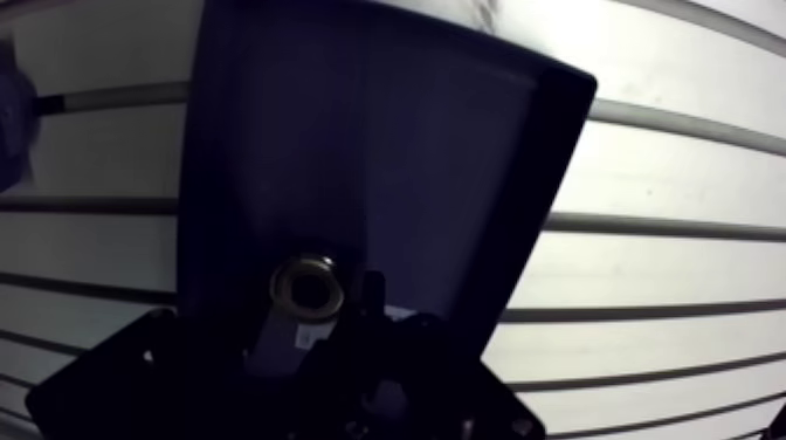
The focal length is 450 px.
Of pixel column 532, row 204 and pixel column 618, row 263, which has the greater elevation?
pixel column 532, row 204

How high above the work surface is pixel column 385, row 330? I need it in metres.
0.065 m

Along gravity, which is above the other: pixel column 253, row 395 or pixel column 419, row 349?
pixel column 253, row 395

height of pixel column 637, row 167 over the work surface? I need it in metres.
0.000 m

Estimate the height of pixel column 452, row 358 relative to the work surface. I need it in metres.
0.079 m

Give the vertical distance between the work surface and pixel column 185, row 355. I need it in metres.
0.086 m

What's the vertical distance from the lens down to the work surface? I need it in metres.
0.165 m

